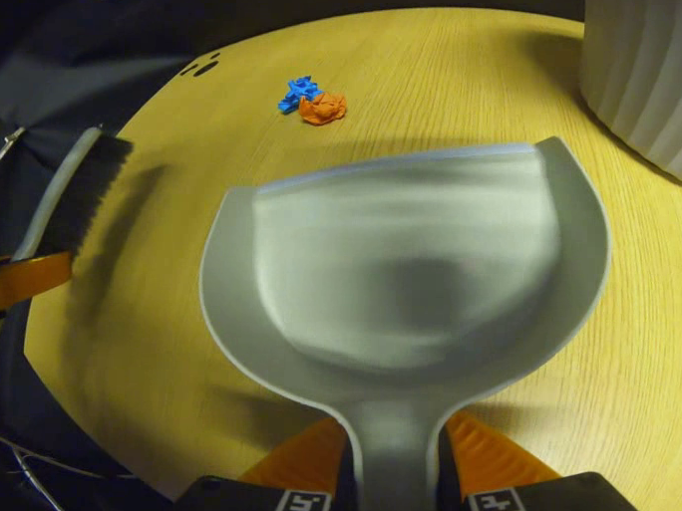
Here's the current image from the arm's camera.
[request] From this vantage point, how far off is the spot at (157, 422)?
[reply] Approx. 17.8 centimeters
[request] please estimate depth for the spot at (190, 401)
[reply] Approx. 17.5 centimeters
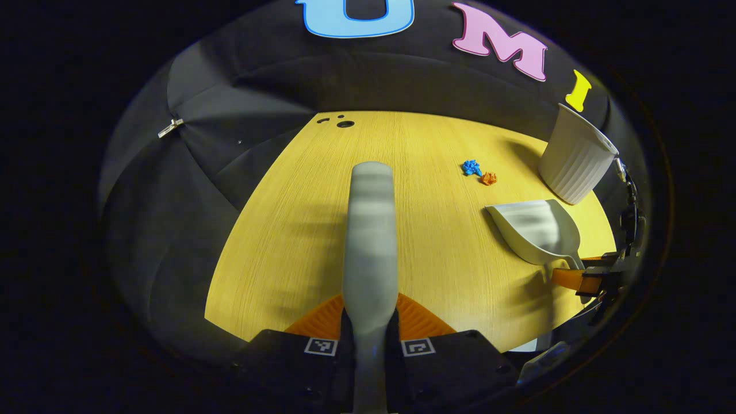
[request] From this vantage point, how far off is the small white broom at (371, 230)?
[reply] Approx. 11.9 centimeters
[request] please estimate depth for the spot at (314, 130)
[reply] Approx. 48.1 centimeters
